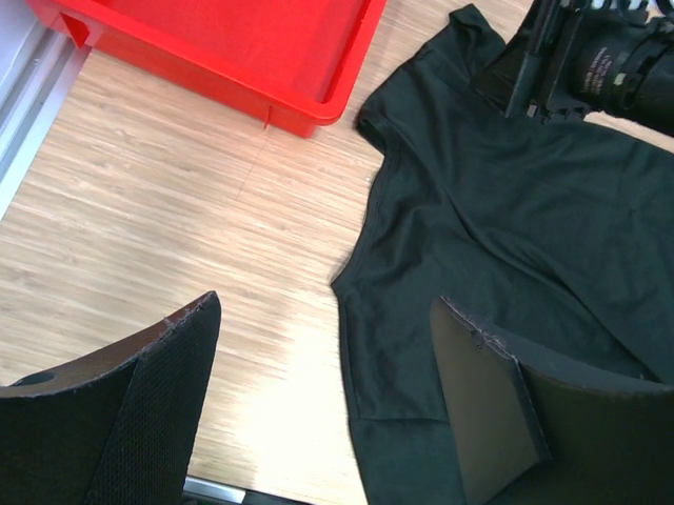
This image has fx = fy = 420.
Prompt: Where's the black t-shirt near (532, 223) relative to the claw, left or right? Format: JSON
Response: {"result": "right"}

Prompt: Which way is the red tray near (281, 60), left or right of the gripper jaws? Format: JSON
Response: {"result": "left"}

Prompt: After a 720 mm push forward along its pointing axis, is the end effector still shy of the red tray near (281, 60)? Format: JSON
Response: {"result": false}

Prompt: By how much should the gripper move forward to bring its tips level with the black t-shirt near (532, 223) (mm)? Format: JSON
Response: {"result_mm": 226}

